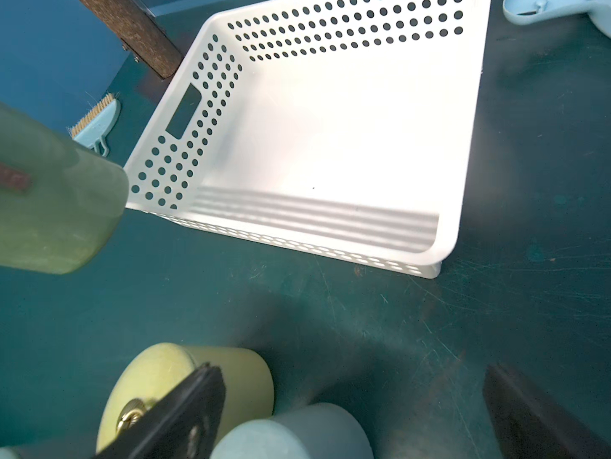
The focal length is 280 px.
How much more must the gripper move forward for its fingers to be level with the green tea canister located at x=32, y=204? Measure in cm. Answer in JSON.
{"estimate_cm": 7.7}
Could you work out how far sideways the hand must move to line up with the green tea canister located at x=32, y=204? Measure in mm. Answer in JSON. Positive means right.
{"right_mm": -175}
